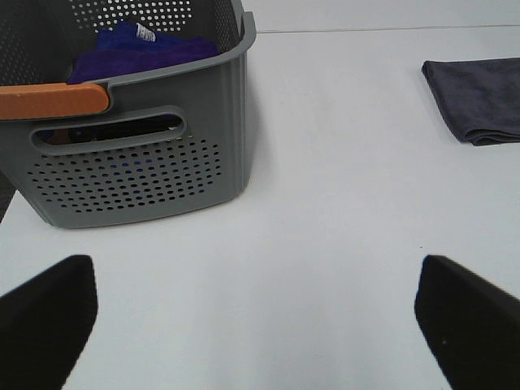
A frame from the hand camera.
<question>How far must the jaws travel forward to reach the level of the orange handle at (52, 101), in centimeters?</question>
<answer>17.8 centimeters</answer>
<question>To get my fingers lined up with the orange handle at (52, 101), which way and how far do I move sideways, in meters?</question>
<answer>left by 0.139 meters</answer>
